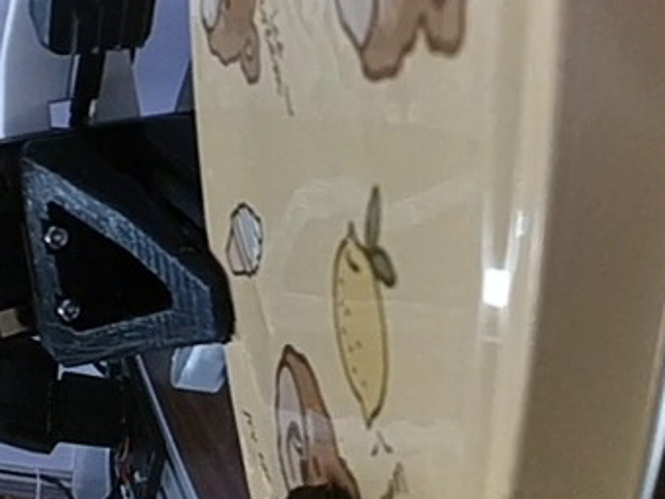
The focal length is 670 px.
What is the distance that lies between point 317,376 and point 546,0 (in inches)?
2.58

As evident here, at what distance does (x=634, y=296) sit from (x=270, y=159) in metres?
0.066

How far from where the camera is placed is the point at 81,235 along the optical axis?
180 mm

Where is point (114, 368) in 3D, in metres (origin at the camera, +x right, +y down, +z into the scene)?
(-0.206, 0.115, 0.602)

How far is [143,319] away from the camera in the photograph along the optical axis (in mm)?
163

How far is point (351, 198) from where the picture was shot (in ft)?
0.255

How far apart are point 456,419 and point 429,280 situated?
13 millimetres

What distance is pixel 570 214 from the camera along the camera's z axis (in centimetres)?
4.7

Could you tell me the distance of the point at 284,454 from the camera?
0.384 ft

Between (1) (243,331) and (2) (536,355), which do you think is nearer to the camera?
(2) (536,355)

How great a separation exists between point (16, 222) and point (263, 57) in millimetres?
125

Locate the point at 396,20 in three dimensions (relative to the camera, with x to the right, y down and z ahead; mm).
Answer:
(6, -23, 63)

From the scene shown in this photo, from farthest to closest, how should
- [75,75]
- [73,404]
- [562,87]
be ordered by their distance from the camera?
[73,404] → [75,75] → [562,87]

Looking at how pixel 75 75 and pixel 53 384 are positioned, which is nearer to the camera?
pixel 75 75

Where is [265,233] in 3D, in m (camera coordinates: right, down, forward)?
(-0.011, -0.003, 0.110)

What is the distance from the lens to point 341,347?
86mm

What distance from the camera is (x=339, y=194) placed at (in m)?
0.081

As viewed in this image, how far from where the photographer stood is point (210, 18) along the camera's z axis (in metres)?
0.125

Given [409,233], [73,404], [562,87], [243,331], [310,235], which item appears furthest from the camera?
[73,404]

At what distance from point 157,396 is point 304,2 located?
48.6 cm

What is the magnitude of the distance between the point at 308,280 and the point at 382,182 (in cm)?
2.9

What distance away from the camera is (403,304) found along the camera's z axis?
0.068 metres

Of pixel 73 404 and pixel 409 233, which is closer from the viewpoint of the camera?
pixel 409 233
